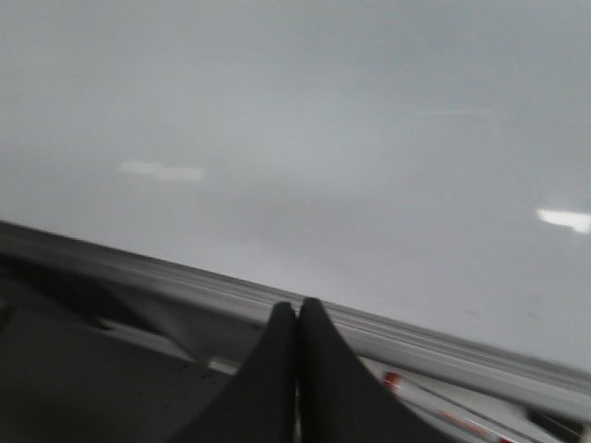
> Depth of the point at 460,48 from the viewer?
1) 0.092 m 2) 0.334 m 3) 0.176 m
3
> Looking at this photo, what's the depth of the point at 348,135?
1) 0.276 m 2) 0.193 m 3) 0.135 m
2
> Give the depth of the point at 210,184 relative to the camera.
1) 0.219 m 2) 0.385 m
1
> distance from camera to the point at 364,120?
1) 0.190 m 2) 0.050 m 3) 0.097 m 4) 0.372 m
1
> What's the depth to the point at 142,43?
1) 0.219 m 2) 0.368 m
1
